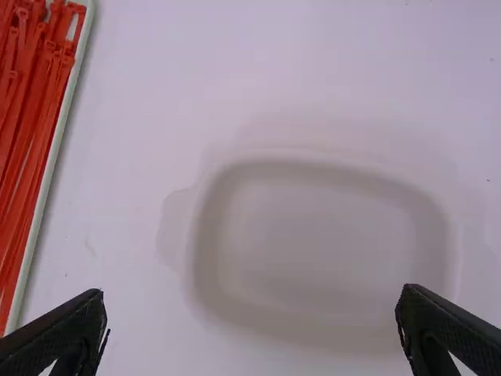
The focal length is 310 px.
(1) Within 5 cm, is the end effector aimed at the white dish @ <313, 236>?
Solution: No
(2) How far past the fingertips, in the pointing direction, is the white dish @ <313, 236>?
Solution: About 14.8 cm
